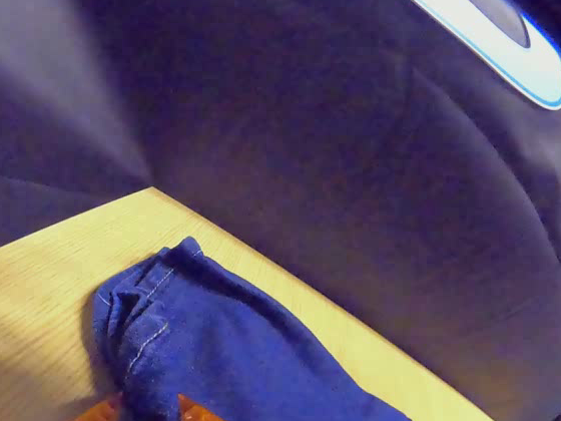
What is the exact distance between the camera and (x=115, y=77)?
0.287 metres

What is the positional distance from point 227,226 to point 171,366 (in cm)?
23.8

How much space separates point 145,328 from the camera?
14.7 cm

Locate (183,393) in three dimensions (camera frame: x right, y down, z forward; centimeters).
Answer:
(-4.0, 10.1, 12.7)

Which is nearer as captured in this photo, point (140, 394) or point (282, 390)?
point (140, 394)

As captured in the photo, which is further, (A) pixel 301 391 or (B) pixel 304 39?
(B) pixel 304 39

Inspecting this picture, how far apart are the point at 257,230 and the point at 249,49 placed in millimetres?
217

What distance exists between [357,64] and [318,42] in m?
0.041

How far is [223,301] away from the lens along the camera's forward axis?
21.4 cm

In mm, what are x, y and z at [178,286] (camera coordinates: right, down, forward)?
(-68, 58, 203)

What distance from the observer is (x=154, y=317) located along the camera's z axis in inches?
6.28

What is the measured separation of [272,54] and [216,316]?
0.260 m

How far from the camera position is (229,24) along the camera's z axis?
0.263 m

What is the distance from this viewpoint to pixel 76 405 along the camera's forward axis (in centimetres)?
10.6

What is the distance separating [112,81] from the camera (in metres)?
0.289

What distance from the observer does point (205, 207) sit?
359 mm

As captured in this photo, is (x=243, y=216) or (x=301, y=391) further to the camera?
(x=243, y=216)

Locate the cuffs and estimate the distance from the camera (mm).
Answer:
(140,337), 140 mm
